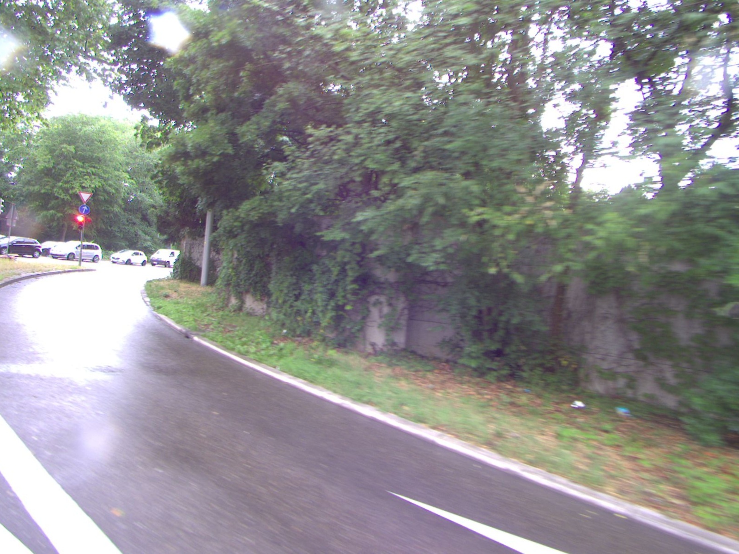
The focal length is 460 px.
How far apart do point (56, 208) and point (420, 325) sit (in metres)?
58.1

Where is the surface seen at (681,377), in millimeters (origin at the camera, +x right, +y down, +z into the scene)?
(5182, 1610, 7765)

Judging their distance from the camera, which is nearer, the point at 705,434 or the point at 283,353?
the point at 705,434

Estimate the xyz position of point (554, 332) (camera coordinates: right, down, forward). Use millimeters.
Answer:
(3351, 977, 8419)

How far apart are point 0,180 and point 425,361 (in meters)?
70.6

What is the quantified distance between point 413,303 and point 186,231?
63.8 feet

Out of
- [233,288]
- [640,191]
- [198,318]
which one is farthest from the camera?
[233,288]

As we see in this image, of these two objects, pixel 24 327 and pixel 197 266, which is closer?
pixel 24 327

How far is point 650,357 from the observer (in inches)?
316

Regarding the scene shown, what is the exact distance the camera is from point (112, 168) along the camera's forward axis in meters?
58.2

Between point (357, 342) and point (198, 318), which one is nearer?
point (357, 342)

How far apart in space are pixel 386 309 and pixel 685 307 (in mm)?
5478

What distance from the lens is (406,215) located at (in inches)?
283

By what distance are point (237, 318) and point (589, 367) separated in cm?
879

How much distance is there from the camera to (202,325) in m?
11.7

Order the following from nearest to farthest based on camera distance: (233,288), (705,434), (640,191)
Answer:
(640,191) → (705,434) → (233,288)

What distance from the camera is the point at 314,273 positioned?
10.3 meters

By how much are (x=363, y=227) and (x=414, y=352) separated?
12.1 feet

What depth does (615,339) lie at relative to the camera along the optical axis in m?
8.26

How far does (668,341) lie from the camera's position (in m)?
7.90

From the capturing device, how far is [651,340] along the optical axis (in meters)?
7.98

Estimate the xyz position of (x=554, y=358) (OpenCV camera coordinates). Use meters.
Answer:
(3.34, 1.43, 8.36)

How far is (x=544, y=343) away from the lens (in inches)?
378
